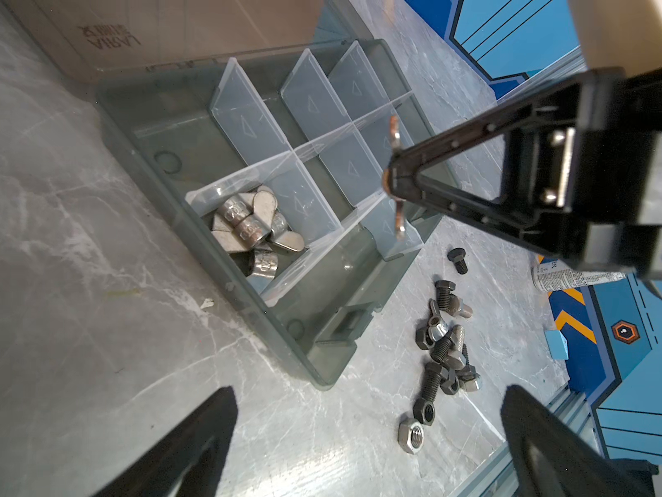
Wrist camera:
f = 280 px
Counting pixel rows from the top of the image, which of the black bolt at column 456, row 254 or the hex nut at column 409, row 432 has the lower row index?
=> the black bolt
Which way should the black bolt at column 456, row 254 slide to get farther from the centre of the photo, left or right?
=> right
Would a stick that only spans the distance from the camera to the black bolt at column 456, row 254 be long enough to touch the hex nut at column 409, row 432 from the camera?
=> yes
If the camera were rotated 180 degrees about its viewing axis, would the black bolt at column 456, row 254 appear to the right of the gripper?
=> no
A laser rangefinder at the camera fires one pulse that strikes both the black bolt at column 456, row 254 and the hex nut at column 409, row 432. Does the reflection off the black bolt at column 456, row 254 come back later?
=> yes
